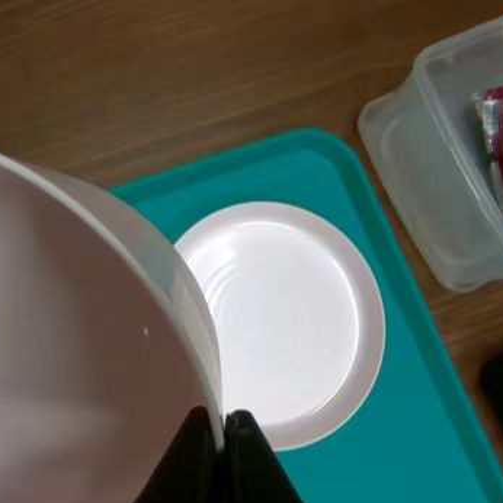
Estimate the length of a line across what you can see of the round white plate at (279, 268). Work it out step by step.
Physical size ≈ 18.4 cm
Edges: (257, 202), (326, 434)
Apparent size = √((326 − 257)² + (434 − 202)²) = 242 px
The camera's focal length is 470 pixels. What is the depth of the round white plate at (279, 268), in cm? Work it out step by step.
Depth = focal length × physical size / apparent size = 470 × 18.4 / 242 = 35.7 cm
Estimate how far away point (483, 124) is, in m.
0.439
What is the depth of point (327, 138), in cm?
40.3
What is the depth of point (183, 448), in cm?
7.4
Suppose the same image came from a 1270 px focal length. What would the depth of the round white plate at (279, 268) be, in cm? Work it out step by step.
Depth = focal length × physical size / apparent size = 1270 × 18.4 / 242 = 96.6 cm
